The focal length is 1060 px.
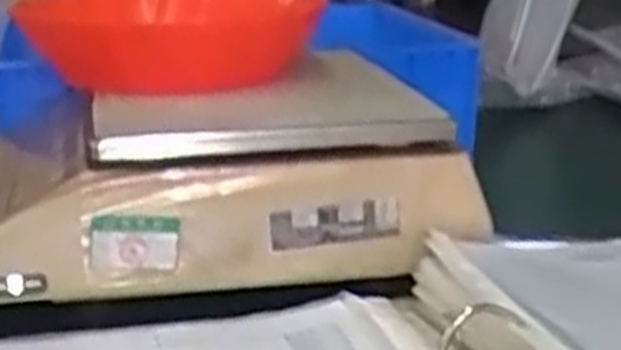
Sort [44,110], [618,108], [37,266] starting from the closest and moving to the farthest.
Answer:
[37,266] < [44,110] < [618,108]

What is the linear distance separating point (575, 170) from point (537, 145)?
48mm

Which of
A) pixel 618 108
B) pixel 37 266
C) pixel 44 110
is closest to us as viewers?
pixel 37 266

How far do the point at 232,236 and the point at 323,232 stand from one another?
51mm

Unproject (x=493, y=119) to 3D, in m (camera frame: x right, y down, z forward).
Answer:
(0.180, -0.055, 1.039)

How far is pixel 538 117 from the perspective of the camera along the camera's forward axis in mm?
1007

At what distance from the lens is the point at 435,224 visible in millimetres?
597

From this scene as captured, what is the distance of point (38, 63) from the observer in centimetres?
74.1

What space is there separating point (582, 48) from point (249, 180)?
0.59 meters

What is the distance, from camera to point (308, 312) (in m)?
0.57

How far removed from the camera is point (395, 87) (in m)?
0.65

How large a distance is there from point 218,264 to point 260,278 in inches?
0.99

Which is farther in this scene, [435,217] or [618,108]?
[618,108]

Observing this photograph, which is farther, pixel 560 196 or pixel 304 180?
pixel 560 196

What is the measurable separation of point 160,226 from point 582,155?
57.5cm

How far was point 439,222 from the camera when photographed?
1.971 feet

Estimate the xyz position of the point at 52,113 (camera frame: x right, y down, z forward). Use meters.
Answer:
(-0.183, -0.044, 0.750)

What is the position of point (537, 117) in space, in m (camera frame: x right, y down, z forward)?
(0.215, -0.054, 1.004)

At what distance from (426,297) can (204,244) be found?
0.417 ft

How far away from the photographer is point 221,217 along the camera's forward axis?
0.59m

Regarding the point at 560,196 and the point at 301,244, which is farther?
the point at 560,196

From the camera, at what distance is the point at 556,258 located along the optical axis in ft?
1.93

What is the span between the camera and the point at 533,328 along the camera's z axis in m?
0.48
